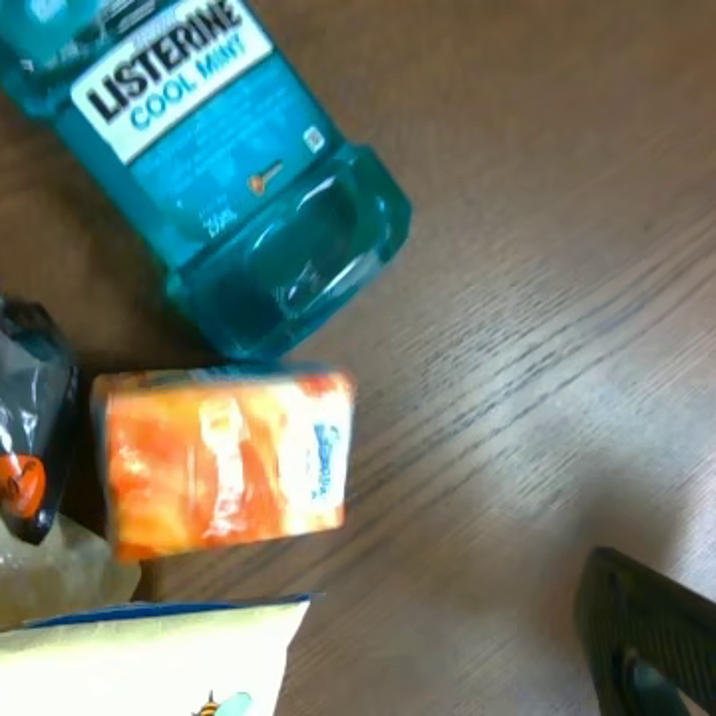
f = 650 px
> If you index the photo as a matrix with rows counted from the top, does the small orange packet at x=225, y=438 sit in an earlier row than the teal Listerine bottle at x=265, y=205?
no
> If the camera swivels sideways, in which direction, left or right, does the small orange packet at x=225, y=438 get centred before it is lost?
left
